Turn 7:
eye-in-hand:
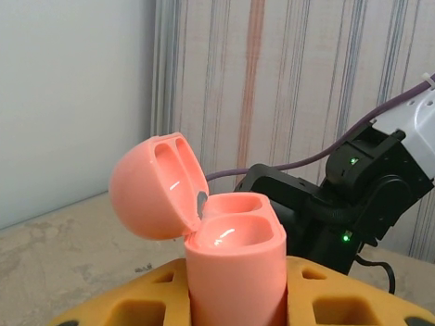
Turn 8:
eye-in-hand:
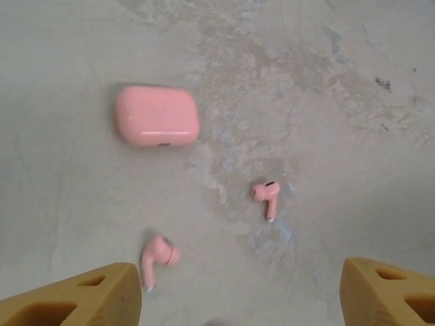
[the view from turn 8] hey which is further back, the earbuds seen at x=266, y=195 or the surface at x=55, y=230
The earbuds seen at x=266, y=195 are deeper.
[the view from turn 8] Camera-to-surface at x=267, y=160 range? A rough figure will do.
31cm, roughly.
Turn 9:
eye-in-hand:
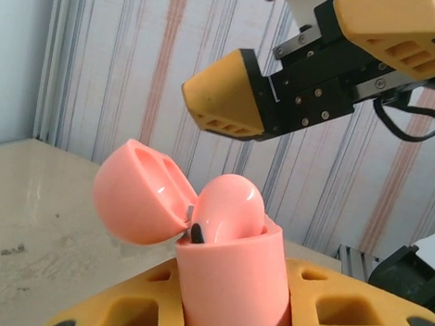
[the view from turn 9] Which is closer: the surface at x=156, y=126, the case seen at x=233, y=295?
I'd say the case seen at x=233, y=295.
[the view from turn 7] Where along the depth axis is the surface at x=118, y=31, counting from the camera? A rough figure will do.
It's 88cm away.
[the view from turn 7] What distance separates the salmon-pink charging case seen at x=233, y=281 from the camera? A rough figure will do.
It's about 7cm away.
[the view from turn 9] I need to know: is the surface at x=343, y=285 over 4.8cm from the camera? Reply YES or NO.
YES
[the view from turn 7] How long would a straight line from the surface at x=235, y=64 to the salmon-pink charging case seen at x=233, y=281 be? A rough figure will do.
I'd say 83cm.
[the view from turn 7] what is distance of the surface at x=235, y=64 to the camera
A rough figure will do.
Depth: 85cm.
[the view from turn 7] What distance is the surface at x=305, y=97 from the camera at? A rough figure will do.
Its depth is about 78cm.
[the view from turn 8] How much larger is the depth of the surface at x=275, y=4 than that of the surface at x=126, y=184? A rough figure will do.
by 16cm
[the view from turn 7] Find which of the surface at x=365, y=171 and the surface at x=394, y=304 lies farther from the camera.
The surface at x=365, y=171, it's more distant.
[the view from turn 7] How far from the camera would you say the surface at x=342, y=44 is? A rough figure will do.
Its depth is about 72cm.
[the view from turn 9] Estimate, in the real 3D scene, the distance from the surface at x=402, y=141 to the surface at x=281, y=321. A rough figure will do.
My estimate is 69cm.
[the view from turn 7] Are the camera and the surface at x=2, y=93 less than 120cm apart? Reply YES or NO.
YES
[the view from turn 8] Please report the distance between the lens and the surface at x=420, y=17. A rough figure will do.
Depth: 61cm.
